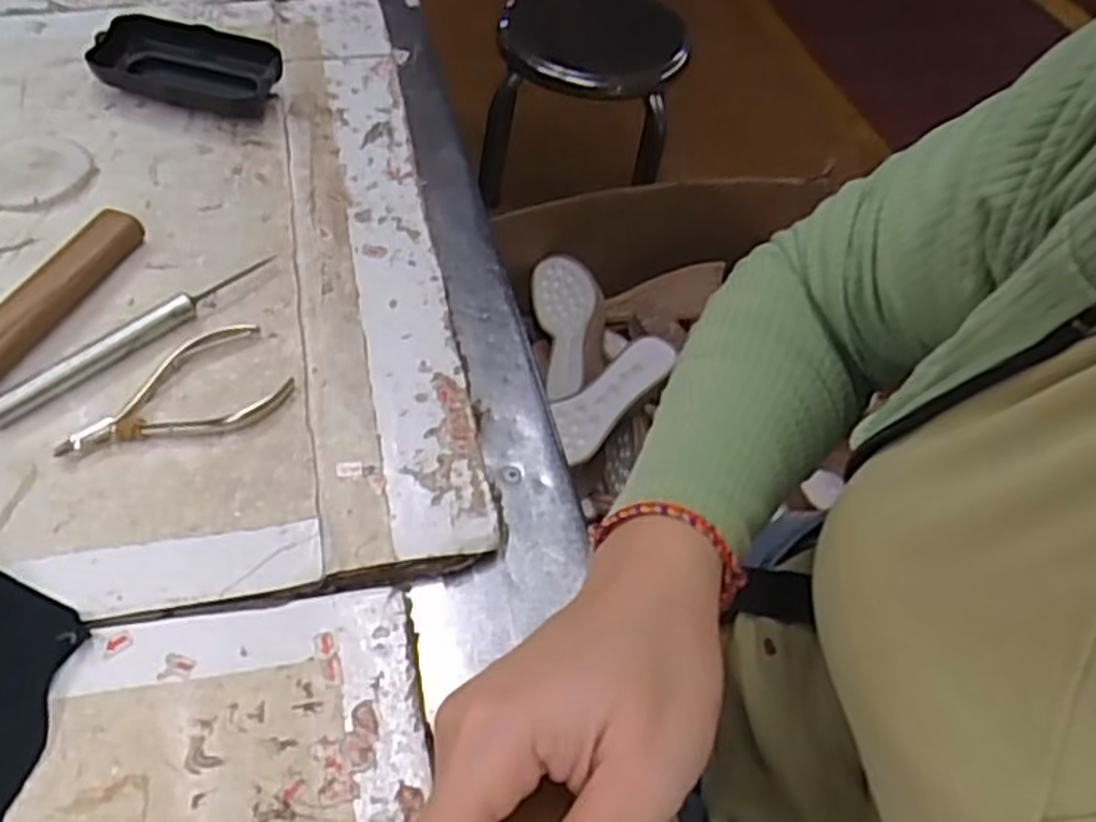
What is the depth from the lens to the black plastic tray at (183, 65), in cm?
51.7
